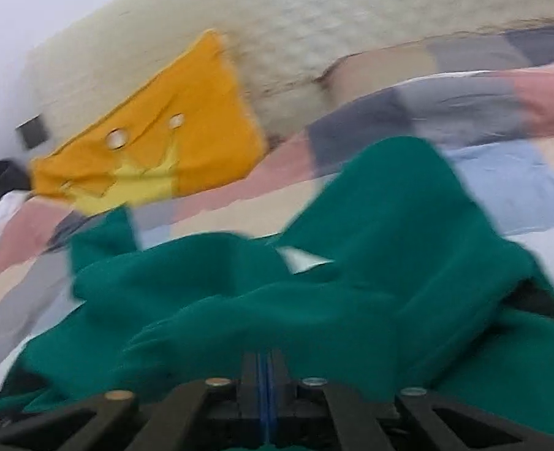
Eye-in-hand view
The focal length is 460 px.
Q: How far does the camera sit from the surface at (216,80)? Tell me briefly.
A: The distance between the lens and the surface at (216,80) is 930mm.
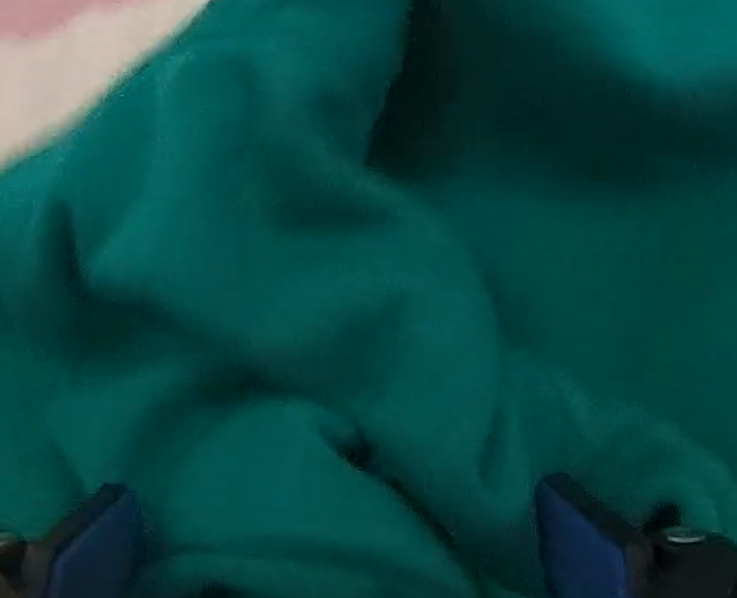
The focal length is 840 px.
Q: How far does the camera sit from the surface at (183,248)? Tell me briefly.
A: The distance between the lens and the surface at (183,248) is 134mm.
